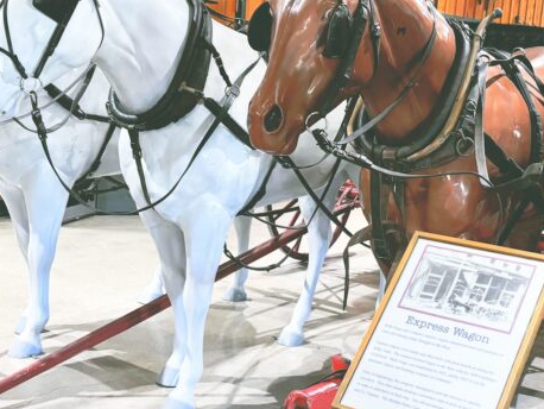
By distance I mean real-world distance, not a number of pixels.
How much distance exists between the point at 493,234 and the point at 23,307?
10.7 ft

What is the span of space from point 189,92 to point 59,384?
5.45 ft

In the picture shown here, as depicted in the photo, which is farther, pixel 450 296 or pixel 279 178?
pixel 279 178

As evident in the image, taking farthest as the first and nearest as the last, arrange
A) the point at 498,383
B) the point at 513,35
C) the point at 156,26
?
the point at 513,35, the point at 156,26, the point at 498,383

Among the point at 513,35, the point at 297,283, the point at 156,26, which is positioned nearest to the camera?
the point at 156,26

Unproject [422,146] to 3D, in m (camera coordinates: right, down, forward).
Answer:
(0.48, -0.19, 2.47)

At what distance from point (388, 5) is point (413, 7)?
0.10m

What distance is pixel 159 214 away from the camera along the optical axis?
3437mm

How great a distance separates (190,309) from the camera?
3.49m

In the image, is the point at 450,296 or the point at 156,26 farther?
the point at 156,26

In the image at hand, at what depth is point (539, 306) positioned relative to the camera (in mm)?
1317

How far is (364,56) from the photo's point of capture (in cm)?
232

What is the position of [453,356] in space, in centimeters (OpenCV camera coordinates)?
(32, 26, 136)

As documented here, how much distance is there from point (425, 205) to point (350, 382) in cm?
124

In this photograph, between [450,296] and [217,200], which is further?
[217,200]

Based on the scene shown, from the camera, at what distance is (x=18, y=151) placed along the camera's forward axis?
410 centimetres

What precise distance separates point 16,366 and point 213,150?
1.65m

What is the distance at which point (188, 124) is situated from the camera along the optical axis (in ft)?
10.7

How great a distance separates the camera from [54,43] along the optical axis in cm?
305

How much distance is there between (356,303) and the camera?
18.2 feet

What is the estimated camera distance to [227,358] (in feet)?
14.2

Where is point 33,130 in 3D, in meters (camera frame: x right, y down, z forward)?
(-1.17, -0.37, 3.97)

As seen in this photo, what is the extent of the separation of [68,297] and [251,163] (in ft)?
7.87
